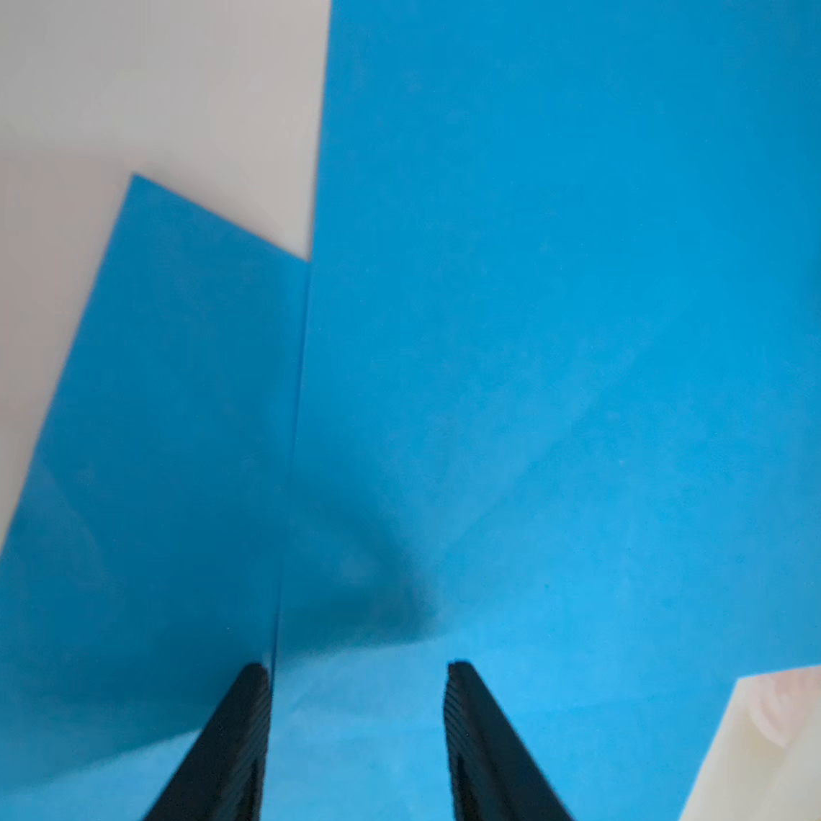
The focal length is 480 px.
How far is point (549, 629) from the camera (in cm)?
11.5
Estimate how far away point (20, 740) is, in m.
0.08
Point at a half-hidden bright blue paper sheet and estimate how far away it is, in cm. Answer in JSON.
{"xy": [129, 601], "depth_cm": 8.5}
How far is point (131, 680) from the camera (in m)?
0.09
